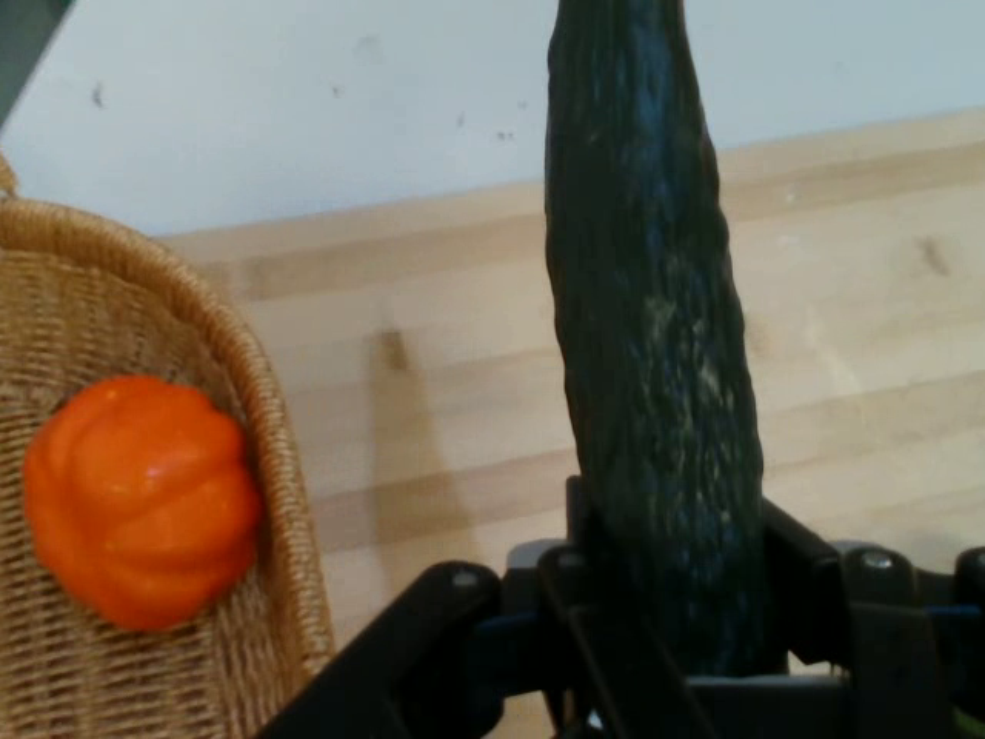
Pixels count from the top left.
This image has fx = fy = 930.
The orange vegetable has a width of 3.0 in.
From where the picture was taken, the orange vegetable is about 11.0 in away.
